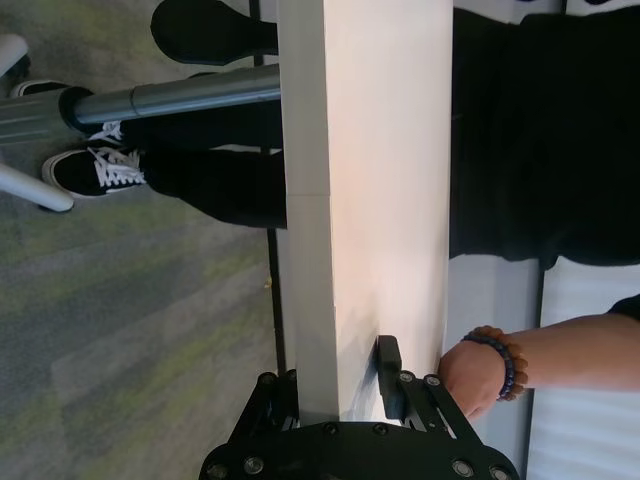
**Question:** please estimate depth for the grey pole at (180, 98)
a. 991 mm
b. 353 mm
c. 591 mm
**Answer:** b.

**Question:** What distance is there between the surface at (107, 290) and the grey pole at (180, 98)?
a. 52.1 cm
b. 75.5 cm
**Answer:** b.

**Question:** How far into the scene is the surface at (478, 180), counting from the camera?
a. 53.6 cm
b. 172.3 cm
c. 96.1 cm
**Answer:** a.

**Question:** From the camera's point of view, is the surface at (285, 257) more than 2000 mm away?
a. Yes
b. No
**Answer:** b.

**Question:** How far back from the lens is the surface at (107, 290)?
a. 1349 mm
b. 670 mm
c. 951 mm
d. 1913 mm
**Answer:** c.

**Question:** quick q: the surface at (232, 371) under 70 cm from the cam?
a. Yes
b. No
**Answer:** b.

